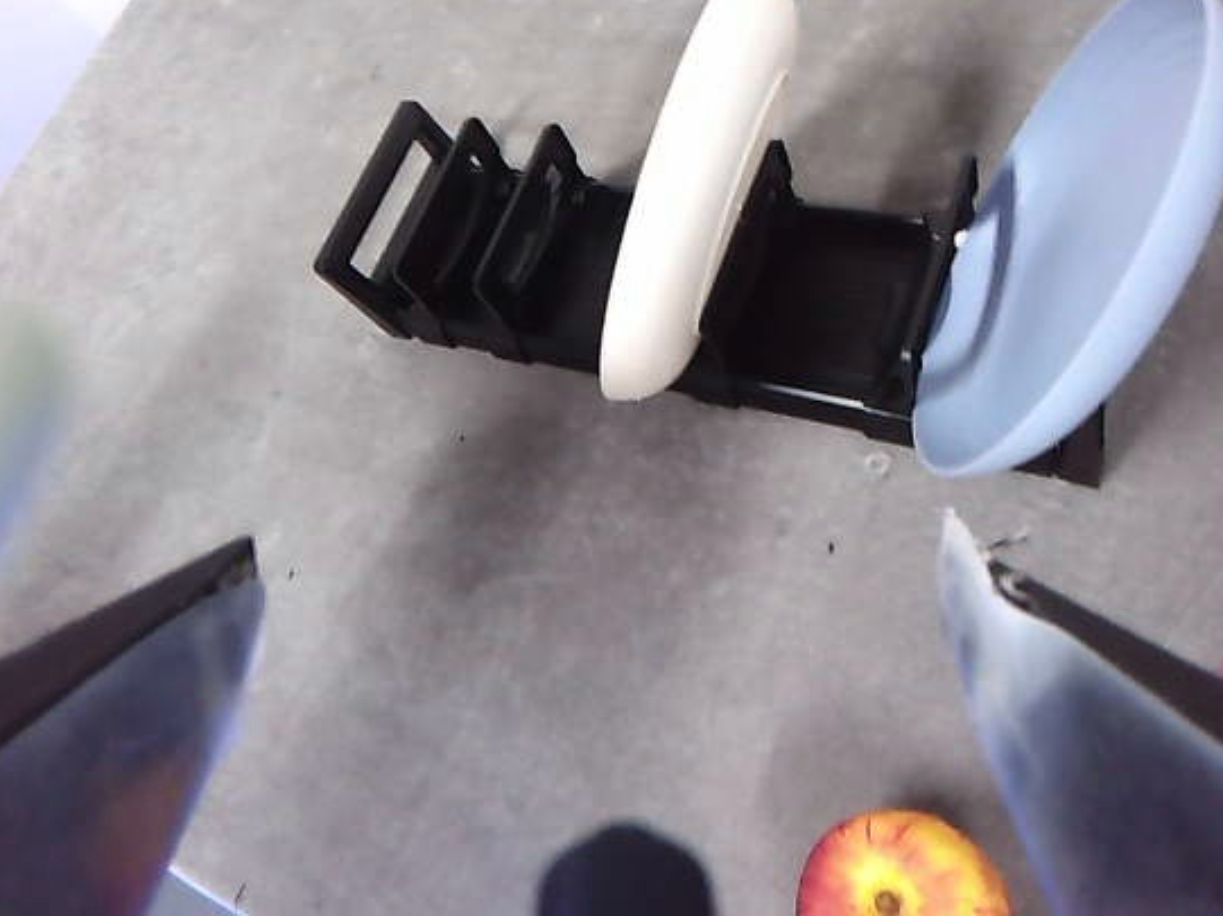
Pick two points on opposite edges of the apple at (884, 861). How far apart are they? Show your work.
Actual size ≈ 6.1 cm
Endpoints: (805, 861), (991, 861)
Size in pixels = 991 - 805 = 186 px
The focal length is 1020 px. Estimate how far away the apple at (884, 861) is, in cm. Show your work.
Depth = focal length × actual size / size in pixels = 1020 × 6.1 / 186 = 33.5 cm
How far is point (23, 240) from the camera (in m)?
0.82
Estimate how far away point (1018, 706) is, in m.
0.11
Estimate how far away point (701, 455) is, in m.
0.51
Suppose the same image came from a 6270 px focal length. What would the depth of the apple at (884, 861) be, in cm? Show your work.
Depth = focal length × actual size / size in pixels = 6270 × 6.1 / 186 = 205.6 cm
